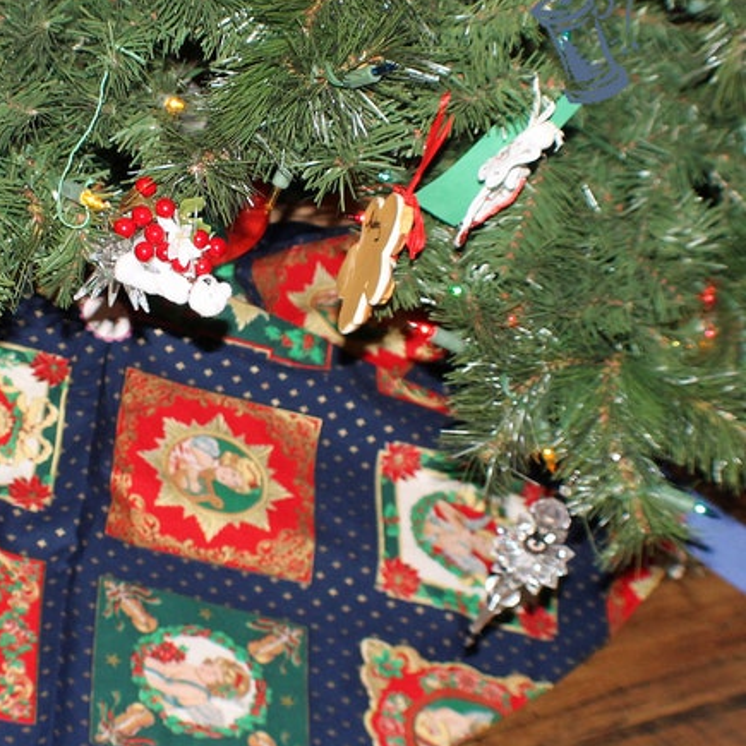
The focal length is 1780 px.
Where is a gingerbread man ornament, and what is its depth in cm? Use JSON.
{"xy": [373, 259], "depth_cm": 103.4}
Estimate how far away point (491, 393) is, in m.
1.12
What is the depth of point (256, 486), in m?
1.37
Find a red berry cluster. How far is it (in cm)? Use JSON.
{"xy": [158, 234], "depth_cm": 99.9}
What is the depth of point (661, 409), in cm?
105.2
